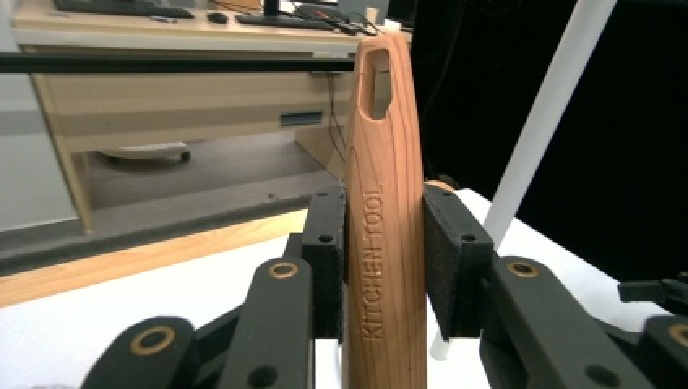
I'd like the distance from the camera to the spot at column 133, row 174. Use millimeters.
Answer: 1735mm
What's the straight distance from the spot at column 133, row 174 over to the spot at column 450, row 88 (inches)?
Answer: 60.8in
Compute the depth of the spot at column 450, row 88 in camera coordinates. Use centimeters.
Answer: 144.6cm
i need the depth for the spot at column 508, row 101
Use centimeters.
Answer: 130.0cm
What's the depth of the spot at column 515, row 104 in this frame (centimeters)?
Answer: 127.9cm
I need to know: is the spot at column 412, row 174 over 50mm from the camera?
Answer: yes
